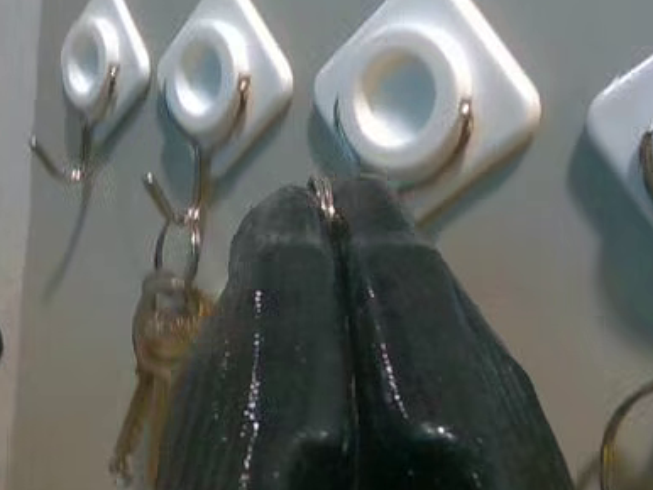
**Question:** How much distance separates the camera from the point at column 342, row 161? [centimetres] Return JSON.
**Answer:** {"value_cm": 15.2}

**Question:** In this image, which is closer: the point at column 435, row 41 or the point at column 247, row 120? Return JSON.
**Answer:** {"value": "point at column 435, row 41"}

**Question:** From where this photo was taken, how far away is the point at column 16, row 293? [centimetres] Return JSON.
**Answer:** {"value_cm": 27.4}

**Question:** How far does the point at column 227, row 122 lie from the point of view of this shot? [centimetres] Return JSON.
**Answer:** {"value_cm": 17.1}

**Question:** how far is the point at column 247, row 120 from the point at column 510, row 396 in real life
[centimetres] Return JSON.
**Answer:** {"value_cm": 11.9}

